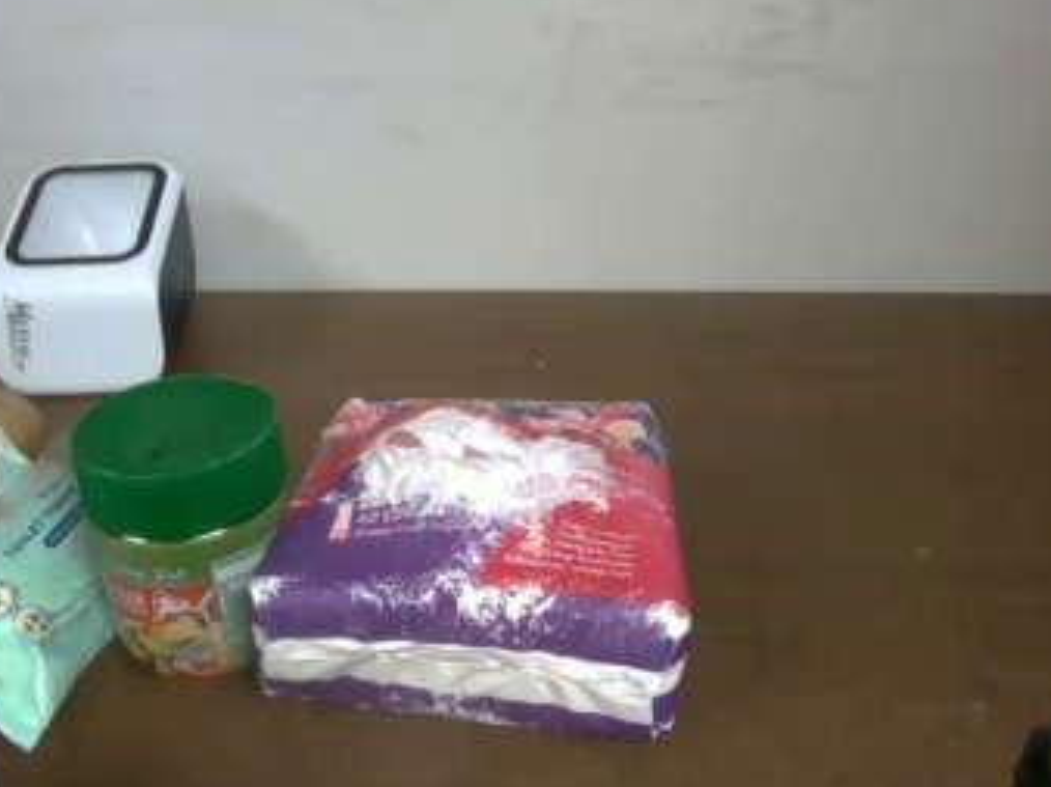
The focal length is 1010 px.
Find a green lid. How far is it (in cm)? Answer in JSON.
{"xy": [178, 452], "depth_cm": 31.0}
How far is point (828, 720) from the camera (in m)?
0.323
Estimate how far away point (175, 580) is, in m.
0.317
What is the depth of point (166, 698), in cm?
33.6
